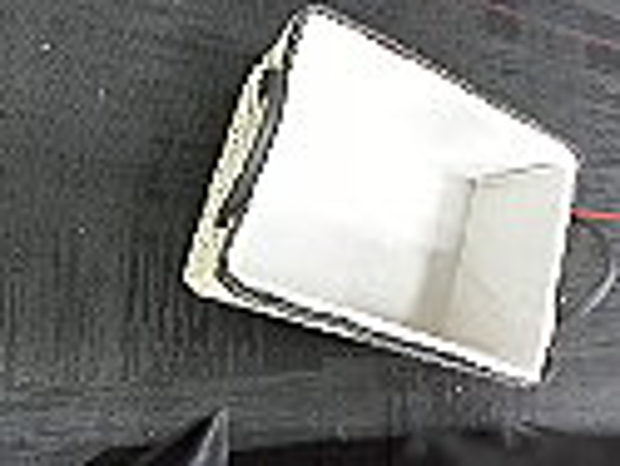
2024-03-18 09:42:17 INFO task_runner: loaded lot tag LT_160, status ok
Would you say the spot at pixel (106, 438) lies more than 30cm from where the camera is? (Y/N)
Y.
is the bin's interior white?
Yes, it's white.
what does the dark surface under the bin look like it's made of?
Dark-stained wood, by the grain
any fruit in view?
No, none.
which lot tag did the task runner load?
The task runner loaded lot tag LT_160.
